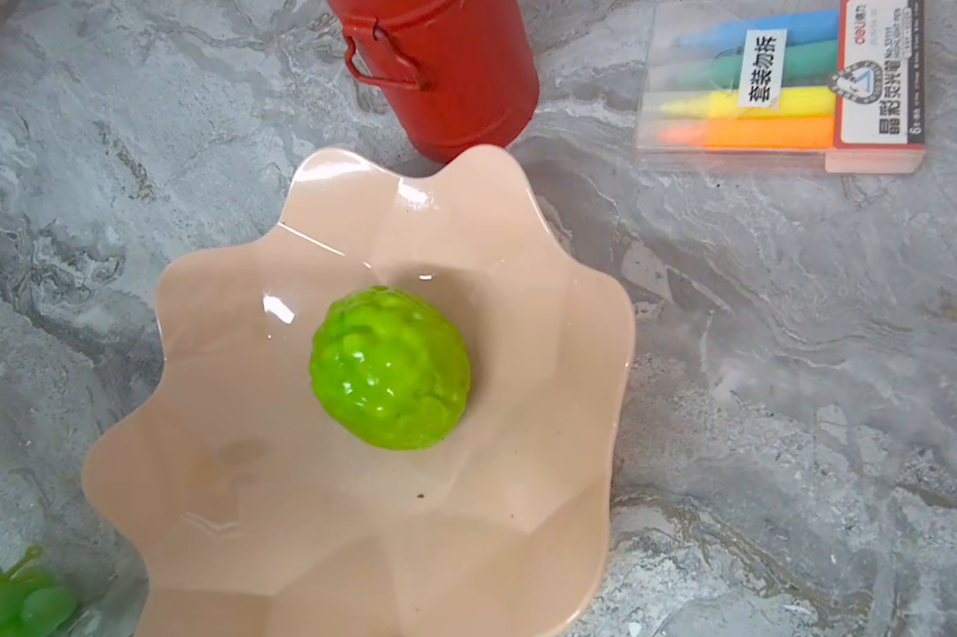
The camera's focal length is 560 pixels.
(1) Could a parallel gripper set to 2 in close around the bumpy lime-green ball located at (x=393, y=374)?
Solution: nope
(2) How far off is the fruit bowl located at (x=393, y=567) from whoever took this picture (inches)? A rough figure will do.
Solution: 10 in
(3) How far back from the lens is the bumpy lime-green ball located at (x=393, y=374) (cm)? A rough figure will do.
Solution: 23 cm
